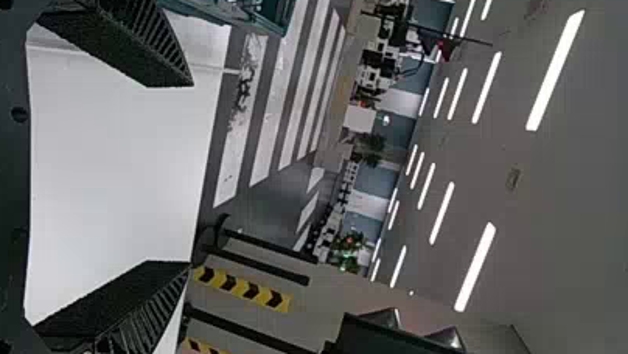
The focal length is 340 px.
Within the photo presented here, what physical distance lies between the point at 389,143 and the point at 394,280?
739.8 centimetres

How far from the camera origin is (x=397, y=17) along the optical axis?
8259 millimetres

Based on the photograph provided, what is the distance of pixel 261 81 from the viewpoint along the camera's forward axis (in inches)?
113.43

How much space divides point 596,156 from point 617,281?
1.01 m

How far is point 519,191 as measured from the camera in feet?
11.80

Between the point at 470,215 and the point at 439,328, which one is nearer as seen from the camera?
the point at 439,328

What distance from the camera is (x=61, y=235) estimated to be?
1.278 feet

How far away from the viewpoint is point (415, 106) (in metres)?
14.48

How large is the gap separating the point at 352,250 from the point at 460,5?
902.3 cm

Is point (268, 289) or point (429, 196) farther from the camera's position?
point (429, 196)

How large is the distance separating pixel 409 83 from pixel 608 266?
13.28m

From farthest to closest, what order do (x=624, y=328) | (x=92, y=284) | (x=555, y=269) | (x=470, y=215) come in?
(x=470, y=215)
(x=555, y=269)
(x=624, y=328)
(x=92, y=284)

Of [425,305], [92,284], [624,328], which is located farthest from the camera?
[425,305]

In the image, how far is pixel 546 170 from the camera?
3200 mm

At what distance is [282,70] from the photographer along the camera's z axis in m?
3.30

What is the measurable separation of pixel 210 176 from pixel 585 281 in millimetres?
2715

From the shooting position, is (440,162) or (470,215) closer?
(470,215)

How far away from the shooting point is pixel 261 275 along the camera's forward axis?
9.110ft

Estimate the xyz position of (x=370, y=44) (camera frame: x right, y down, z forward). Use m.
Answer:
(1.463, -3.439, 8.659)

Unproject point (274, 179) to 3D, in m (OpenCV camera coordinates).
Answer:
(-0.496, 0.028, 4.224)

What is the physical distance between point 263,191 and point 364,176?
11726mm

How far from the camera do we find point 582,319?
7.341 feet

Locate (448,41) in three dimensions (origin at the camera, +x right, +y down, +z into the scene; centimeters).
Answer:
(233.3, -236.7, 581.0)
